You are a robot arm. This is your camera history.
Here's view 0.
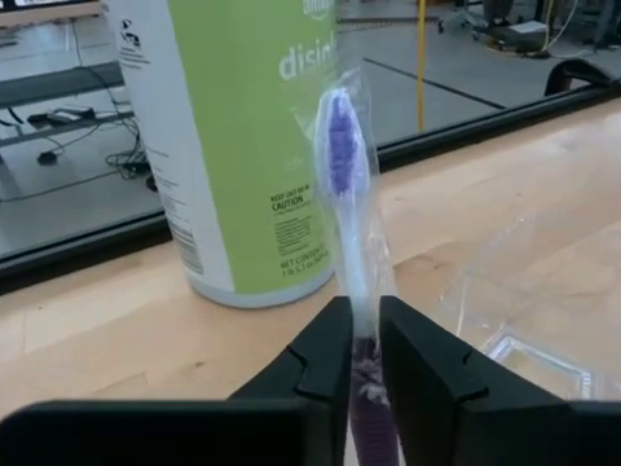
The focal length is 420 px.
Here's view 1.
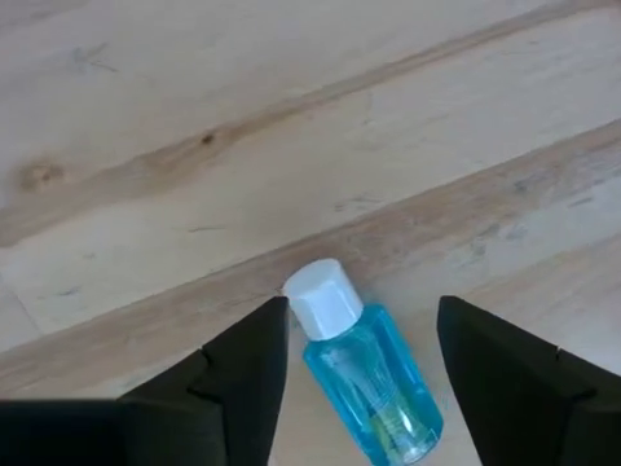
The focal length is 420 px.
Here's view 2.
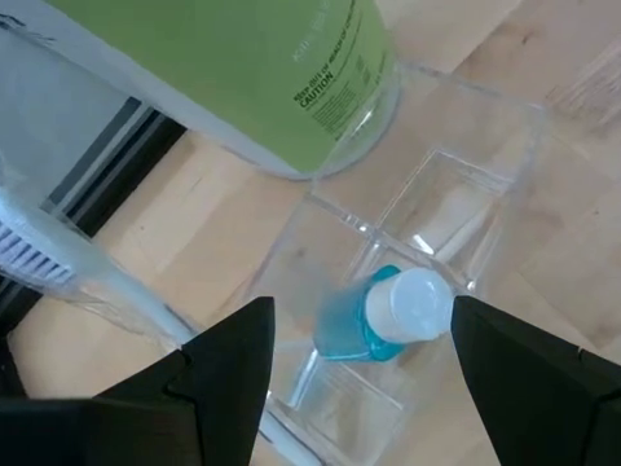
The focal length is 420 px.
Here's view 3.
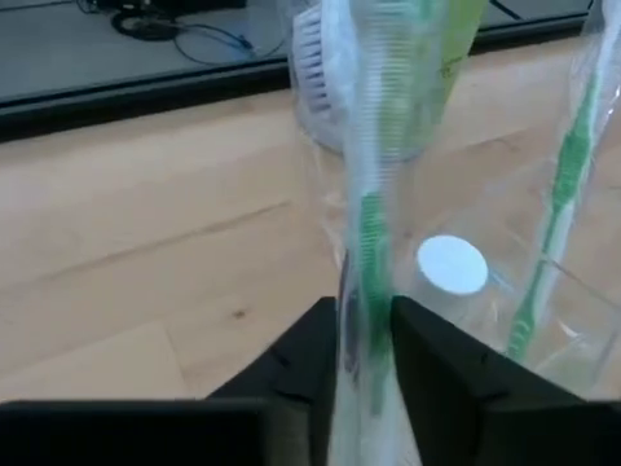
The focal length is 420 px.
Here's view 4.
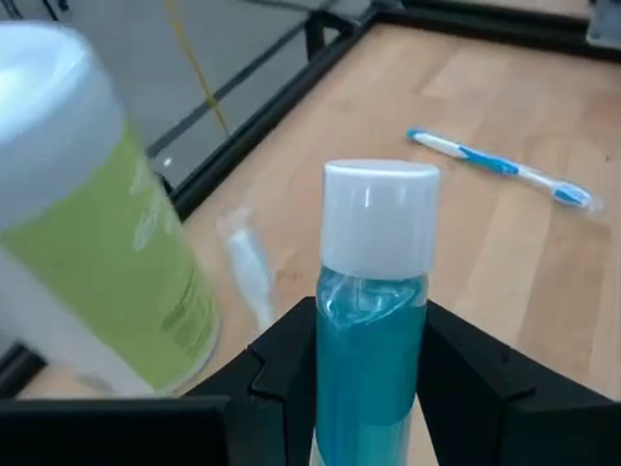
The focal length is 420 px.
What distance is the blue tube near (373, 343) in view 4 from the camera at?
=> 0.077 metres
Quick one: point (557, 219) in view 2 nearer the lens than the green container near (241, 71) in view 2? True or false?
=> false
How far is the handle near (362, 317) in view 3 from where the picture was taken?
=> 0.104 metres
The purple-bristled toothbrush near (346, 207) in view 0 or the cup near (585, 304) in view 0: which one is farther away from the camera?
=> the cup
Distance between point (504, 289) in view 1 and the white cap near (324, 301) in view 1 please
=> 0.081 metres
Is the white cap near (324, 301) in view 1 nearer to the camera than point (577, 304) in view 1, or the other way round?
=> the white cap near (324, 301) in view 1
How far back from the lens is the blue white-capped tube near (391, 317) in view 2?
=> 0.121 metres
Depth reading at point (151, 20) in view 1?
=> 0.133 metres
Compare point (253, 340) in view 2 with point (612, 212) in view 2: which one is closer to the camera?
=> point (253, 340) in view 2
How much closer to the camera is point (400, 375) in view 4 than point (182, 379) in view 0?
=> 0.137 metres
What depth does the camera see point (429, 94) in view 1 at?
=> 0.144 metres
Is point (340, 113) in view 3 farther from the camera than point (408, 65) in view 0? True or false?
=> false
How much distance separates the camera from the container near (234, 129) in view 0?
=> 0.187 metres
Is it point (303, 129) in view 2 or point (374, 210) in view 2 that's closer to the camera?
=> point (303, 129) in view 2
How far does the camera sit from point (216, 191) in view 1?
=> 0.150 metres
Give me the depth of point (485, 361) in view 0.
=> 0.069 metres
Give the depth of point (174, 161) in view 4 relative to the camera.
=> 1.816 metres
